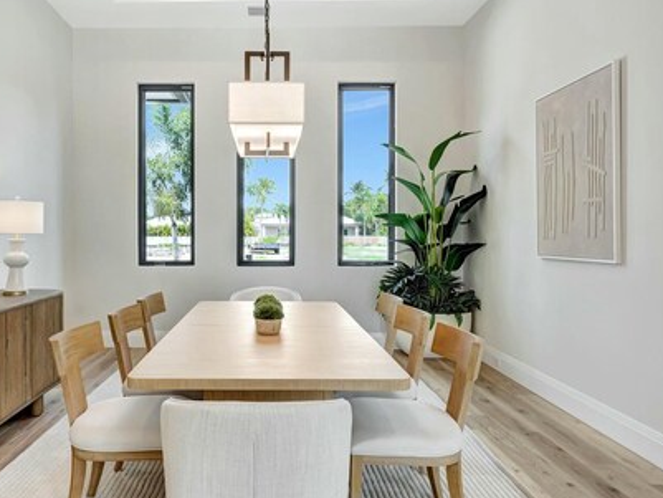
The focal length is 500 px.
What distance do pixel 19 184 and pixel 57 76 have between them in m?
1.31

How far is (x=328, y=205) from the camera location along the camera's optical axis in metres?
5.17

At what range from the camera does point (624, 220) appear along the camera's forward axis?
3025 mm

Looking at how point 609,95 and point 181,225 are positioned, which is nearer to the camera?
point 609,95

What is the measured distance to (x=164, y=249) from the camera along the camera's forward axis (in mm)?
5029

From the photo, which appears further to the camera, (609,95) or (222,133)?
(222,133)

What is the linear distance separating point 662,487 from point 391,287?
247 centimetres

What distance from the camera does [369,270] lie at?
5253mm

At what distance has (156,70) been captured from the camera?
16.0 feet

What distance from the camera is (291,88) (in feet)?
7.99

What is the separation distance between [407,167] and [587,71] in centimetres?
212

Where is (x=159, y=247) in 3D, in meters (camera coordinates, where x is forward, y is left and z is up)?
(5.03, 1.81, 0.02)

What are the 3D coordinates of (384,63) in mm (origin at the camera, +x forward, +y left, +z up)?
(5169, -510, 1888)

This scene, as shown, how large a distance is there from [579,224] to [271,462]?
9.26 ft

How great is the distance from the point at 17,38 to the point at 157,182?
1807mm

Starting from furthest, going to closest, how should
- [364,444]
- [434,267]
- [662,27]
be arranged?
[434,267] > [662,27] > [364,444]

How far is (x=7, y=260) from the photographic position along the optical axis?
3.05m

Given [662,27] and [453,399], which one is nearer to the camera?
[453,399]

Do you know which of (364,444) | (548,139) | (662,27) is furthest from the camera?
(548,139)

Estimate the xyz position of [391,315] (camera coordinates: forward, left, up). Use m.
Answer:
(3.04, -0.33, -0.39)

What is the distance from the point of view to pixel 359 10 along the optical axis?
15.5 feet

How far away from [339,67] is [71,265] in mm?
3409

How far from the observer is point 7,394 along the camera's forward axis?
2.60 m
